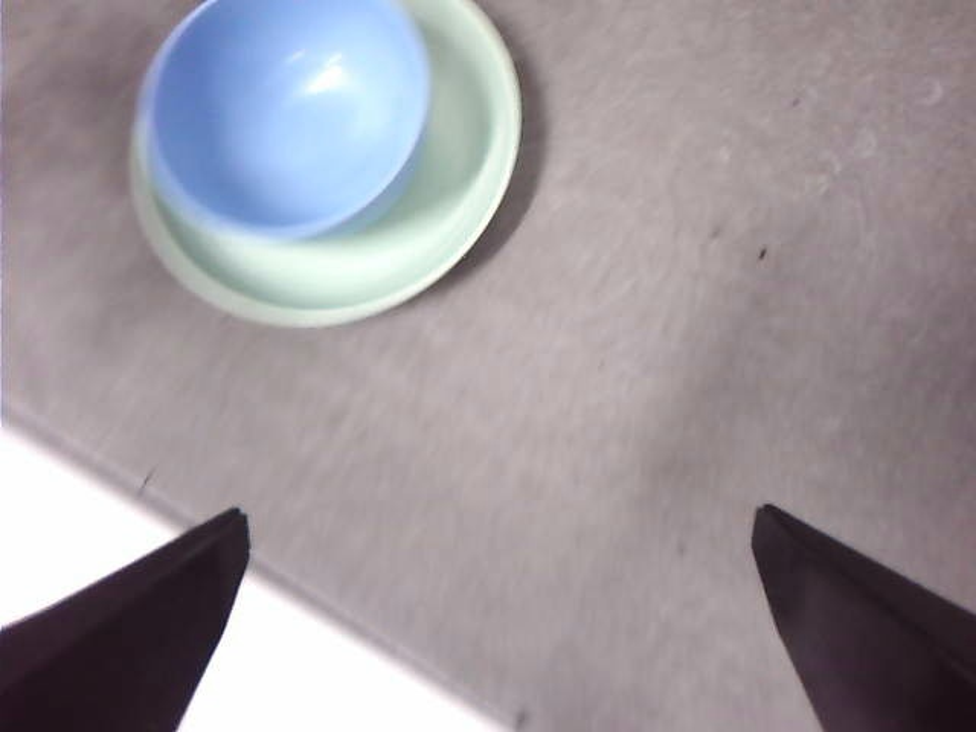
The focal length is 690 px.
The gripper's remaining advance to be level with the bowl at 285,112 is 11.3 inches.
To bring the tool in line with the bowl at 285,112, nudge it left.
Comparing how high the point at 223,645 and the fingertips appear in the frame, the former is lower.
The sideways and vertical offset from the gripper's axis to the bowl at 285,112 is 4.5 inches left and 2.5 inches up.
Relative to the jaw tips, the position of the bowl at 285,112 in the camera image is higher.
